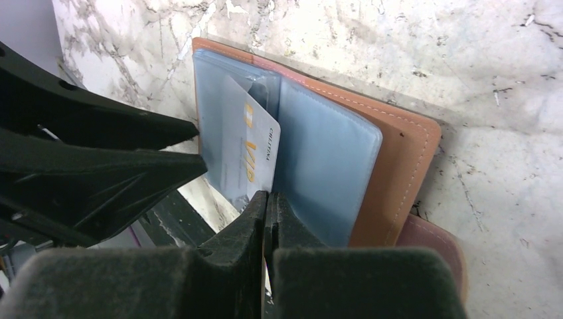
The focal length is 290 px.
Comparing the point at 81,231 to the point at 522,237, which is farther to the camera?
the point at 81,231

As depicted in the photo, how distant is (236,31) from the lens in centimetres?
16.6

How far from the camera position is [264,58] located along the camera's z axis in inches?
6.07

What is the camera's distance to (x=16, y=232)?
147 millimetres

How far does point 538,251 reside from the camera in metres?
0.09

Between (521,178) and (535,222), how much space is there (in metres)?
0.01

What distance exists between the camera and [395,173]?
11.0 cm

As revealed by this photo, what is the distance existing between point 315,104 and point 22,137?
0.435 feet

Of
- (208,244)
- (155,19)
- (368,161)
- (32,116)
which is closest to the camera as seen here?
(208,244)

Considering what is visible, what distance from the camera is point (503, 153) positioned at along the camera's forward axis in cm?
9.1

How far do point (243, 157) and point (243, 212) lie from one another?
0.06m

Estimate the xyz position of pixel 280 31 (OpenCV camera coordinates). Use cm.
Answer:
(-0.2, -6.5, 14.3)

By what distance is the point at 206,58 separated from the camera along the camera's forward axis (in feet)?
0.55

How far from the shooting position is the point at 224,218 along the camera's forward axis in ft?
0.77

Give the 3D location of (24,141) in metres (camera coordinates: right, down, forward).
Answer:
(-0.117, -0.009, 0.129)

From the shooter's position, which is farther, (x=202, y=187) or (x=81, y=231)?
(x=202, y=187)

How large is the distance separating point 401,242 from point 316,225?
0.04 metres

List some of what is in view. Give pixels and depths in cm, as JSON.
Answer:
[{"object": "card holder", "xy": [398, 153], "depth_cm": 10.8}]
